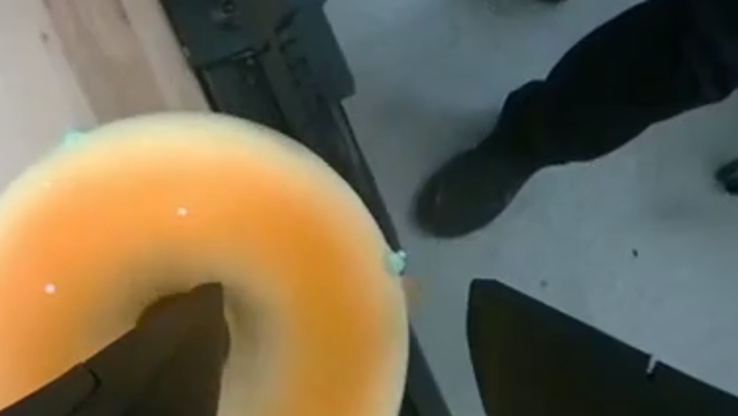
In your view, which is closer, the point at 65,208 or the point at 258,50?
the point at 65,208

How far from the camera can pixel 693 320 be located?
1.16 m

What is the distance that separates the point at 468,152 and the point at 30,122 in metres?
0.93

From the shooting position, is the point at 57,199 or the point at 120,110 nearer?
the point at 57,199

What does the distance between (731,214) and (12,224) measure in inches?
51.54

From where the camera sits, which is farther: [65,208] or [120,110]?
[120,110]

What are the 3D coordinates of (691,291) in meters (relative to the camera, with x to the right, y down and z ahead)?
(0.553, 0.144, 1.166)

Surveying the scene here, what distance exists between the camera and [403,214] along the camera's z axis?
1.00 metres

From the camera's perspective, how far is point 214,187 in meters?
0.10

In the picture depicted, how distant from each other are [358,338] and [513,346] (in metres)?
0.03

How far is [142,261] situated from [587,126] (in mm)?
867

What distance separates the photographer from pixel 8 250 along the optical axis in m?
0.10

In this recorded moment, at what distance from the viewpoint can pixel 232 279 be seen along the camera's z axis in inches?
4.36

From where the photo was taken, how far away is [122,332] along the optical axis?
0.346ft

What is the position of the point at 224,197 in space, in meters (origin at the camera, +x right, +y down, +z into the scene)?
(-0.025, -0.002, 0.106)

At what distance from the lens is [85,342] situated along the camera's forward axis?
10.3cm

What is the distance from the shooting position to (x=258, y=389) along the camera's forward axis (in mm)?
117

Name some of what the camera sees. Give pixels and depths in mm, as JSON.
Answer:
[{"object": "orange doughnut", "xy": [303, 258], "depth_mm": 112}]
